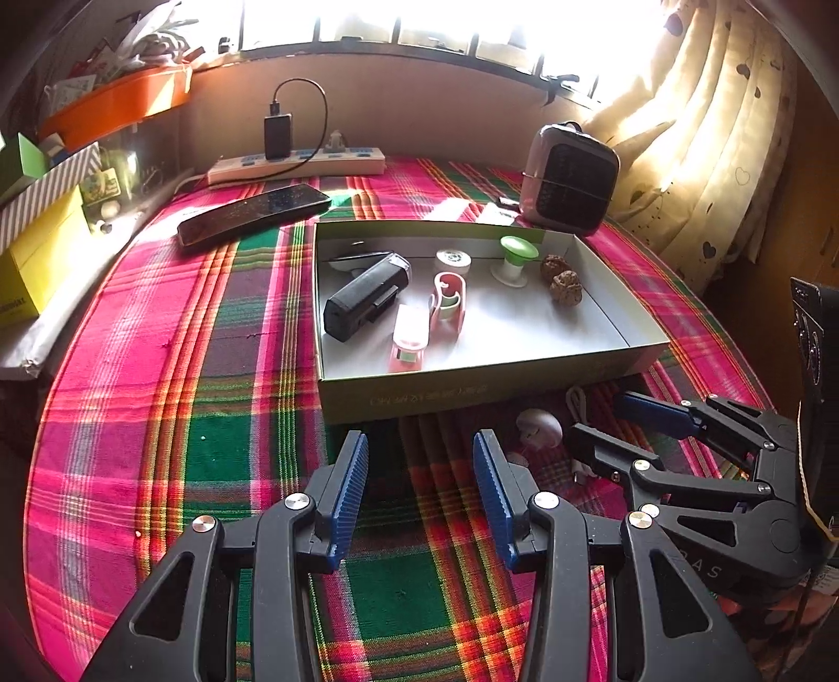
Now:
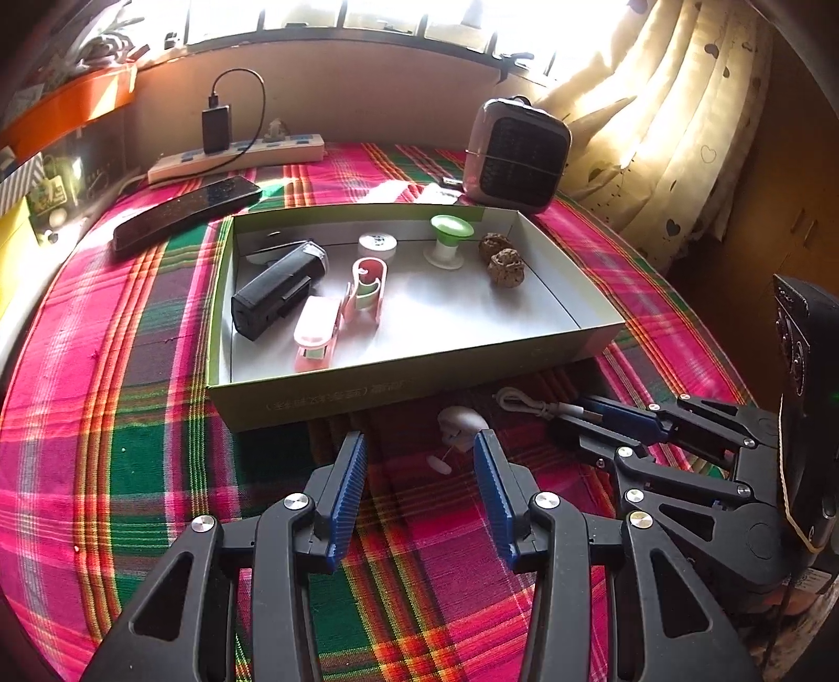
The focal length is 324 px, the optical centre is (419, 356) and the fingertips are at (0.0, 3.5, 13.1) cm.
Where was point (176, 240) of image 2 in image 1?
[247, 240]
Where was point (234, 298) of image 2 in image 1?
[330, 301]
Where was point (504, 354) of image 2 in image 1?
[570, 366]
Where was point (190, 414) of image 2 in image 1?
[279, 407]
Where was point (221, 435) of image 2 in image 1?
[313, 427]
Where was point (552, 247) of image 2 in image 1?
[605, 270]
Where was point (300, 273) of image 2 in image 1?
[388, 282]
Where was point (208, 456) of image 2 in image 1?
[299, 447]
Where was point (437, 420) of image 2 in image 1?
[515, 421]
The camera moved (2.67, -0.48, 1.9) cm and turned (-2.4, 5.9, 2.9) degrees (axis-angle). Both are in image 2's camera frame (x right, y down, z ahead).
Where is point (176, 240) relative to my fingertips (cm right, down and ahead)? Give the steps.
In image 1: (247, 240)
Lens distortion: too large to triangulate
Depth by eye ≈ 21.0 cm
Right of the camera ≈ -21.3 cm
Down from the camera ≈ -10.2 cm
From the fingertips = (right, down, depth) − fingertips = (-21.3, -10.2, 21.0) − (0.0, 3.5, 13.1) = (-21.3, -13.7, 7.9) cm
Would closing now pinch that exact spot? no
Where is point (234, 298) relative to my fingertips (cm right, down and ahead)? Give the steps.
In image 1: (330, 301)
Lens distortion: too large to triangulate
Depth by eye ≈ 14.1 cm
Right of the camera ≈ -9.3 cm
Down from the camera ≈ -2.9 cm
From the fingertips = (right, down, depth) − fingertips = (-9.3, -2.9, 14.1) − (0.0, 3.5, 13.1) = (-9.3, -6.4, 1.0) cm
Would closing now pinch that exact spot? no
